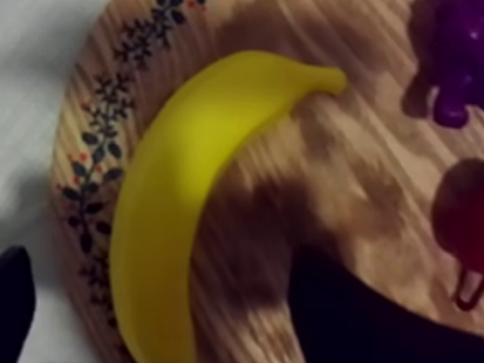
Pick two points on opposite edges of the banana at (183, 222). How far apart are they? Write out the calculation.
Actual size ≈ 12.3 cm
Opposite edges: (123, 337), (273, 55)
Size in the image = √((273 − 123)² + (337 − 55)²) = 319 px
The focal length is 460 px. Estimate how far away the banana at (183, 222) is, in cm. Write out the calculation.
Depth = focal length × actual size ÷ size in the image = 460 × 12.3 ÷ 319 = 17.7 cm
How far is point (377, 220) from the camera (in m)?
0.187
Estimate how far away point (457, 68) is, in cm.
15.3
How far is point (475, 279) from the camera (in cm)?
18.2
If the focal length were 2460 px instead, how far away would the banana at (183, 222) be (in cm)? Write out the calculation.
Depth = focal length × actual size ÷ size in the image = 2460 × 12.3 ÷ 319 = 94.9 cm
